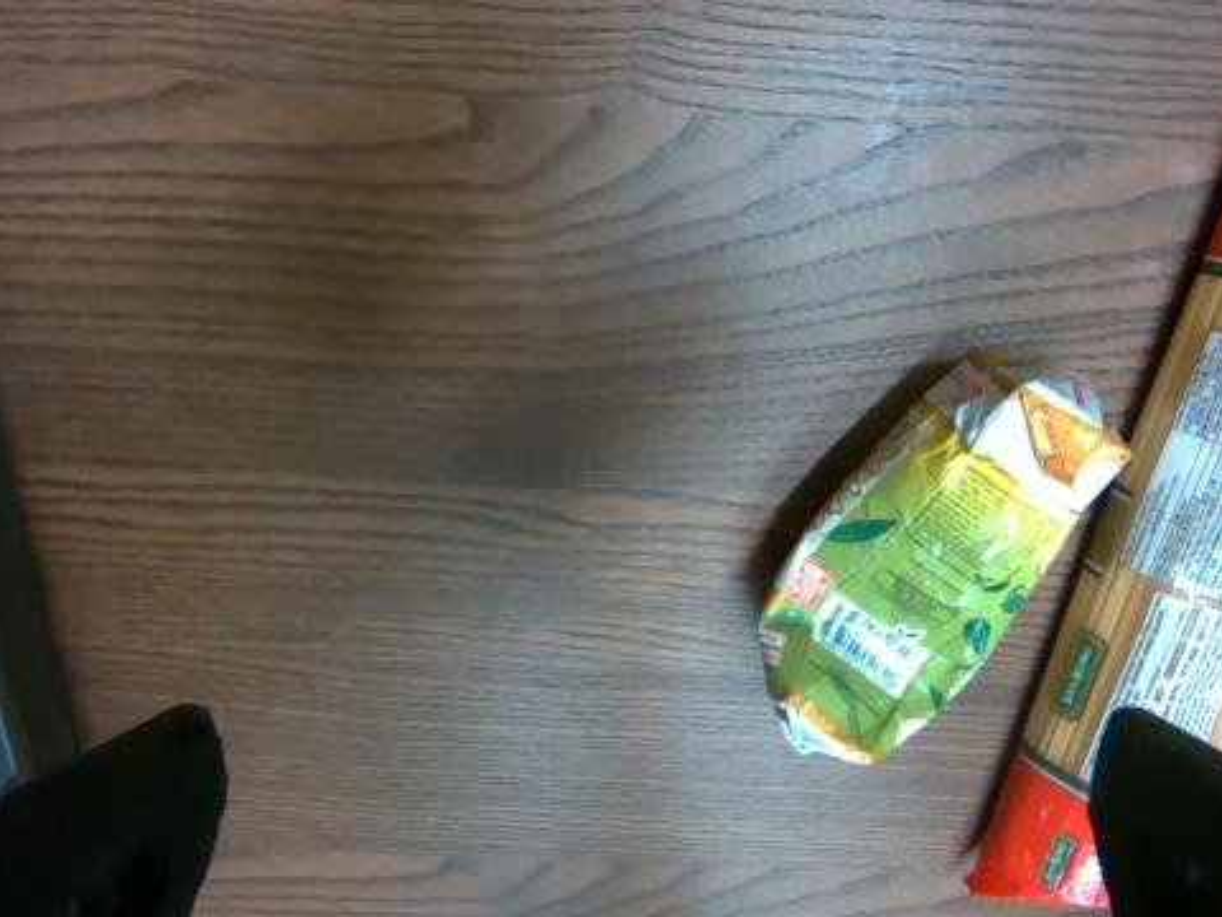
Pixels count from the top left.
Operator: I need the length of the green packet at 933,538.
Robot: It measures roughly 13.8cm.
Operator: open gripper how much for the green packet at 933,538?
Robot: It measures about 6.5cm.
Operator: Estimate the camera's range to the barcode at 882,650.
Robot: It's 26.2cm away.
Operator: Tell me how far into the scene the green packet at 933,538 sits, measured from the camera.
Robot: 24.4cm, roughly.
